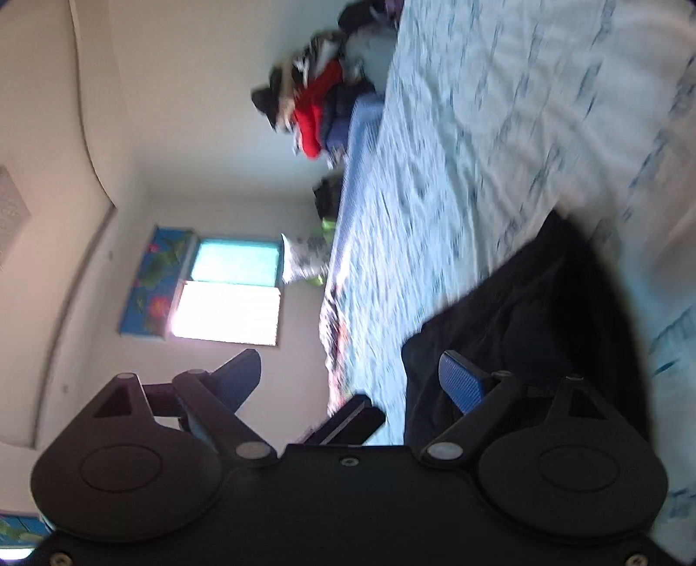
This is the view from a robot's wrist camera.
the spot at pixel x=283, y=232 or the spot at pixel x=474, y=387 nearer to camera
the spot at pixel x=474, y=387

What's the depth to the spot at pixel x=220, y=40?
6.2 feet

Can you measure the spot at pixel x=497, y=394 to the spot at pixel x=220, y=40?
9.4 feet

